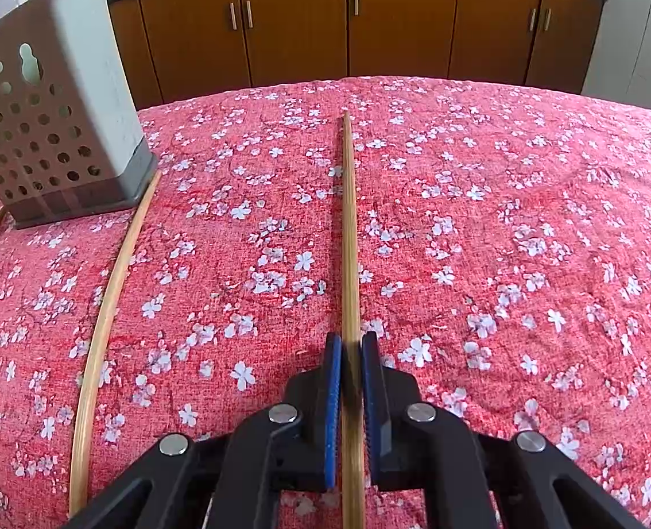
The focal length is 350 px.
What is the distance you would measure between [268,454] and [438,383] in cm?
7.4

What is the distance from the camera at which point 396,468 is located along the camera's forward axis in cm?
6.6

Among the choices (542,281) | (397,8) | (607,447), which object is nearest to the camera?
(607,447)

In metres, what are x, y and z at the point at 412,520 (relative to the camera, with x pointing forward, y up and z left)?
(0.088, -0.081, -0.026)

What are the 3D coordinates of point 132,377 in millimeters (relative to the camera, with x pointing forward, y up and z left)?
(125, -46, 79)

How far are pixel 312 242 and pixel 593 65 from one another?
1807 millimetres

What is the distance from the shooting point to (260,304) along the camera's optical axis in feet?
0.48

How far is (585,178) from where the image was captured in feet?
0.63

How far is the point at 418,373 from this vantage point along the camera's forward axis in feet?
0.40

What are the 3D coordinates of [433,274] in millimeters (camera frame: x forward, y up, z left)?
(149, -5, -47)

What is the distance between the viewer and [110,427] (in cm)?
11.0

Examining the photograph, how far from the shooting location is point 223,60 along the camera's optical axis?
1.13m

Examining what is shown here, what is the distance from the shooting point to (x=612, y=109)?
0.28 metres

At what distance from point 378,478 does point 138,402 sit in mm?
100

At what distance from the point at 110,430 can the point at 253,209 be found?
0.13 metres

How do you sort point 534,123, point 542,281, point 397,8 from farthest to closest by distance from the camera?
point 397,8
point 534,123
point 542,281

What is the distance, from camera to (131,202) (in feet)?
0.63

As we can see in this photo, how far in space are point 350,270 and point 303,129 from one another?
0.13m

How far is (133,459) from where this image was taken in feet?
0.34

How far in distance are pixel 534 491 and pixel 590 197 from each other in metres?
0.21

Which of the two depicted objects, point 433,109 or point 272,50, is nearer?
point 433,109

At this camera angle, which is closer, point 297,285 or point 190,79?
point 297,285

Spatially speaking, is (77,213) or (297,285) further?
(77,213)
